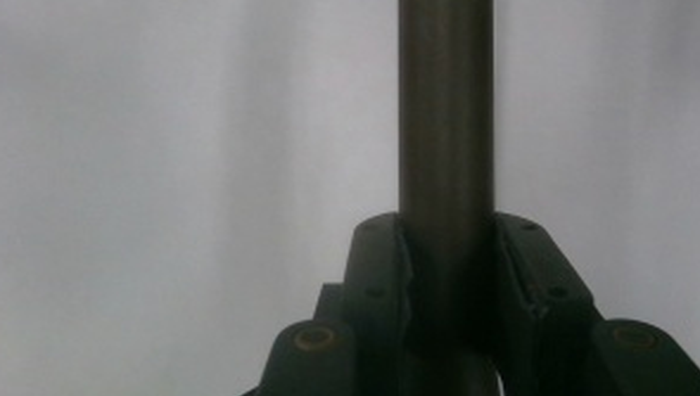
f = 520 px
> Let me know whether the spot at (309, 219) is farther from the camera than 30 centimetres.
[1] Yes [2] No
2
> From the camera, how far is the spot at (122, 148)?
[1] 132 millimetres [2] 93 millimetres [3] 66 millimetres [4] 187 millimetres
4
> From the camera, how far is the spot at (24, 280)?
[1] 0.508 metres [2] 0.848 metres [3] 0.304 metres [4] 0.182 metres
4
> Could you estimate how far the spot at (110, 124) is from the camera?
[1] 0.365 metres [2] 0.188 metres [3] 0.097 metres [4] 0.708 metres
2
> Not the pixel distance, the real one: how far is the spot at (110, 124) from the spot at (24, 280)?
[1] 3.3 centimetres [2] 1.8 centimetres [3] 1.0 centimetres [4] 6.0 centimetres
4
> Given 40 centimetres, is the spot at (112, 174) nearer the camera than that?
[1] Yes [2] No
1
